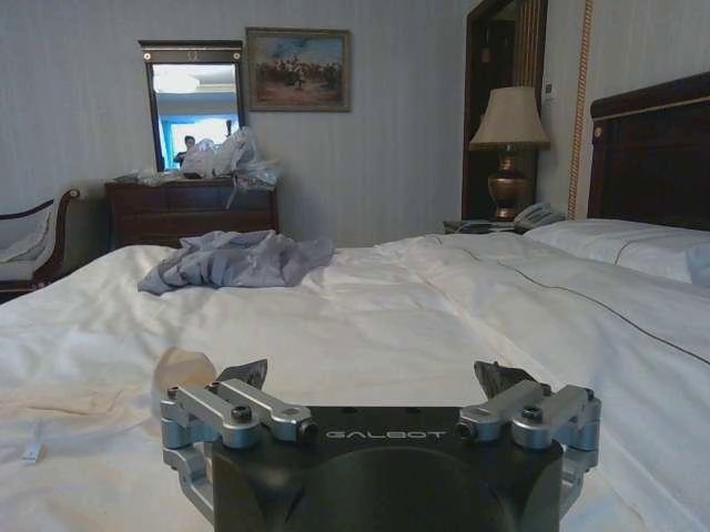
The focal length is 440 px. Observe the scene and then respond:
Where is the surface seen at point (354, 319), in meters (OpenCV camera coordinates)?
(0.011, 0.099, 0.856)

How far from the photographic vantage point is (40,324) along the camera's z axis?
2.810 feet

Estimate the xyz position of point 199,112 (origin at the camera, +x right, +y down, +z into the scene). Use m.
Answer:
(-1.170, -1.229, 3.385)

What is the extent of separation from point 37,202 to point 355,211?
8.304ft

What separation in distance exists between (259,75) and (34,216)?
2.049 m

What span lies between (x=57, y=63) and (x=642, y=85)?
376.9 centimetres

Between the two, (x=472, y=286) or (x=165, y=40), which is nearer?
(x=472, y=286)

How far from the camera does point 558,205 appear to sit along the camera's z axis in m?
2.385

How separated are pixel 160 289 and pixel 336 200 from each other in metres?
2.696

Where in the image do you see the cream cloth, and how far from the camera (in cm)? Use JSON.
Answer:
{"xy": [182, 368], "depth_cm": 46.6}

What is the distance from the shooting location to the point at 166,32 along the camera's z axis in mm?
3269

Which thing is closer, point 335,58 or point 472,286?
point 472,286

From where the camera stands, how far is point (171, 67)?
328.5 centimetres

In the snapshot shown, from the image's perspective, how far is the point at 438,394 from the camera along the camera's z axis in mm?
575

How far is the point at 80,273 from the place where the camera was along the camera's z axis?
1335mm

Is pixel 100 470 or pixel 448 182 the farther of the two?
pixel 448 182

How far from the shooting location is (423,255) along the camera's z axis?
1.346 metres

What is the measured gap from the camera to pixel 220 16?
10.796 feet
